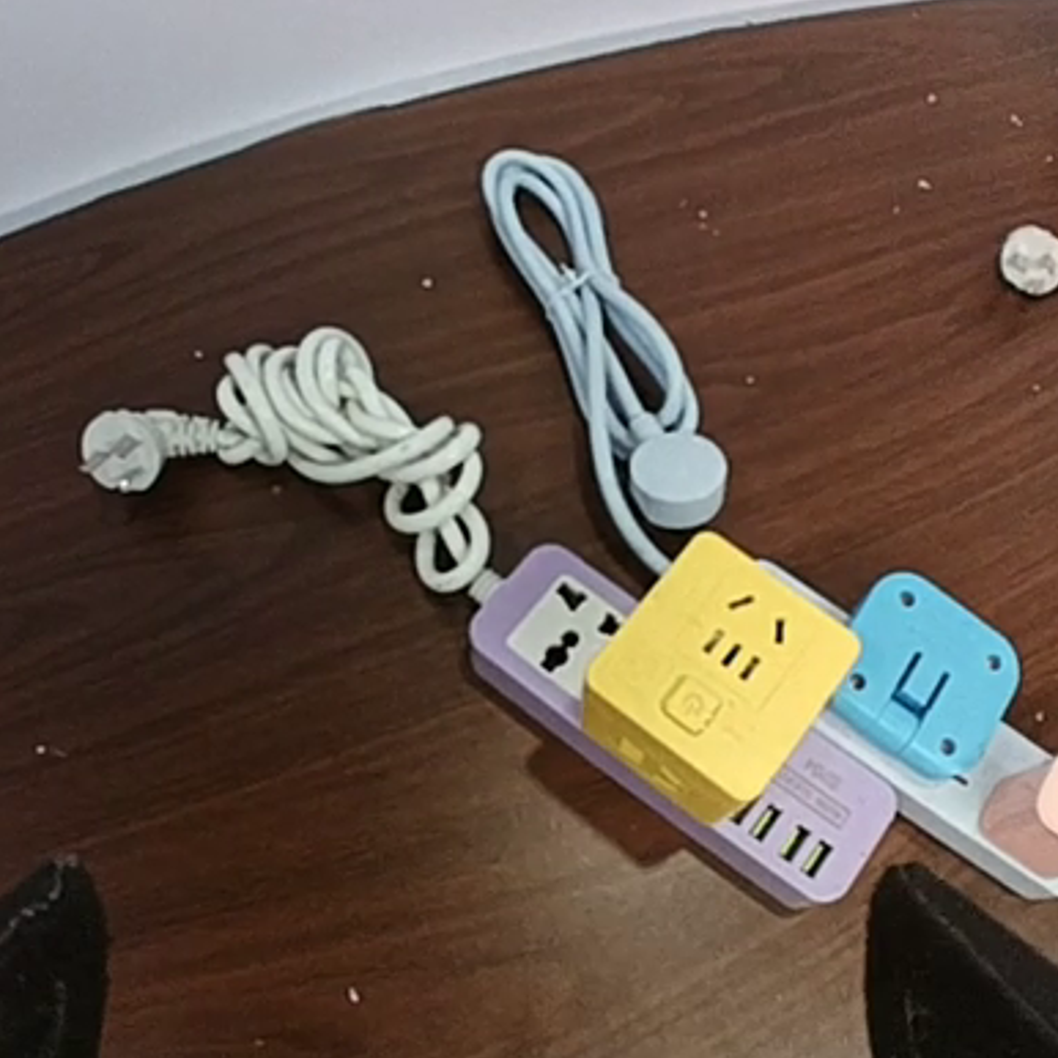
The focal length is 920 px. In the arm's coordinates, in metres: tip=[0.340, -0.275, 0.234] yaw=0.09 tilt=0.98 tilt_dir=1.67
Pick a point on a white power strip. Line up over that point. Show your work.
White power strip: at (941, 807)
Spot straight below the gripper: (498, 948)
Error right in the picture ≈ 0.154 m
Error up in the picture ≈ 0.035 m
Picture right, in the arm's axes = (cos(yaw), sin(yaw)) = (cos(0.09), sin(0.09)) = (0.996, 0.090)
Picture up, in the arm's axes = (-sin(yaw), cos(yaw)) = (-0.090, 0.996)
Move = error right · picture right + error up · picture up = 0.154 · (0.996, 0.090) + 0.035 · (-0.090, 0.996) = (0.150, 0.049) m
Goal = tip + move = (0.340, -0.275) + (0.150, 0.049) = (0.490, -0.226) m
Length of the move = √(0.150² + 0.049²) = 0.158 m
Already lined up (within 0.02 m)? 0.158 ≥ 0.02, so no
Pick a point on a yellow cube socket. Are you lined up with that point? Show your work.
Yellow cube socket: at (722, 667)
Spot straight below the gripper: (498, 948)
Error right in the picture ≈ 0.062 m
Error up in the picture ≈ 0.073 m
Picture right, in the arm's axes = (cos(yaw), sin(yaw)) = (cos(0.09), sin(0.09)) = (0.996, 0.090)
Picture up, in the arm's axes = (-sin(yaw), cos(yaw)) = (-0.090, 0.996)
Move = error right · picture right + error up · picture up = 0.062 · (0.996, 0.090) + 0.073 · (-0.090, 0.996) = (0.055, 0.078) m
Goal = tip + move = (0.340, -0.275) + (0.055, 0.078) = (0.395, -0.197) m
Length of the move = √(0.055² + 0.078²) = 0.095 m
Lined up (within 0.02 m)? 0.095 ≥ 0.02, so no
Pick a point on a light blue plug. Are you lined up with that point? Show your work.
Light blue plug: at (930, 689)
Spot straight below the gripper: (498, 948)
Error right in the picture ≈ 0.146 m
Error up in the picture ≈ 0.074 m
Picture right, in the arm's axes = (cos(yaw), sin(yaw)) = (cos(0.09), sin(0.09)) = (0.996, 0.090)
Picture up, in the arm's axes = (-sin(yaw), cos(yaw)) = (-0.090, 0.996)
Move = error right · picture right + error up · picture up = 0.146 · (0.996, 0.090) + 0.074 · (-0.090, 0.996) = (0.139, 0.087) m
Goal = tip + move = (0.340, -0.275) + (0.139, 0.087) = (0.479, -0.188) m
Length of the move = √(0.139² + 0.087²) = 0.164 m
Lined up (within 0.02 m)? 0.164 ≥ 0.02, so no
